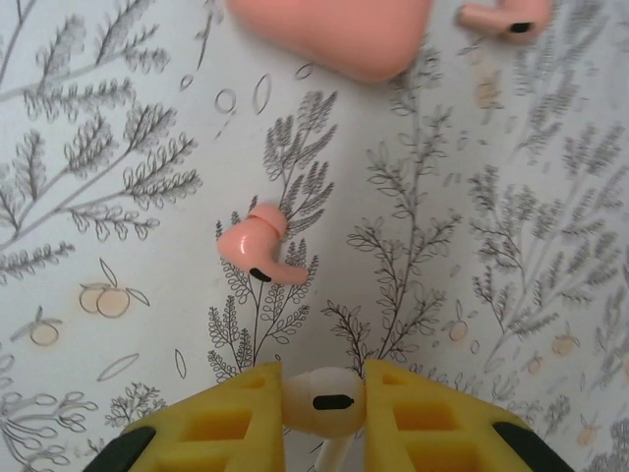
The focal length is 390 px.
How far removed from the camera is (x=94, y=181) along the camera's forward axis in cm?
10.7

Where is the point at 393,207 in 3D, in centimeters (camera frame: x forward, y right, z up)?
(14.0, 2.8, 1.0)

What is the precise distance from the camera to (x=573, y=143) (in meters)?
0.161

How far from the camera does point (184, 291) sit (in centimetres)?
12.2

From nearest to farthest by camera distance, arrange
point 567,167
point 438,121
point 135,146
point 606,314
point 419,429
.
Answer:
1. point 419,429
2. point 135,146
3. point 438,121
4. point 567,167
5. point 606,314

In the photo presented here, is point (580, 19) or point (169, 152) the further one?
point (580, 19)

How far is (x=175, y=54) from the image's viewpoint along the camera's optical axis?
0.348 feet

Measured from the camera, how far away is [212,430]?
0.236 feet

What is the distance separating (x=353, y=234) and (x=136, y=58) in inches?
3.35

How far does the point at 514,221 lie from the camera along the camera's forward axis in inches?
6.30

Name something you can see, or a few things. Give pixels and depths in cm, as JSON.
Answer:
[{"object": "white bud", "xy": [329, 401], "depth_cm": 8.2}]

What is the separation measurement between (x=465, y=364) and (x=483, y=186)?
0.258 ft

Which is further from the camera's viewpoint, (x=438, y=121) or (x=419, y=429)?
(x=438, y=121)

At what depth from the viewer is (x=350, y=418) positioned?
0.271 feet

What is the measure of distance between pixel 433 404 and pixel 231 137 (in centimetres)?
9.0

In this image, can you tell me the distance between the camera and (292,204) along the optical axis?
0.417ft

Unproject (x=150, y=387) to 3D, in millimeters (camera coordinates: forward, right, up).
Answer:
(125, -55, -50)

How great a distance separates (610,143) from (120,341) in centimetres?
21.2
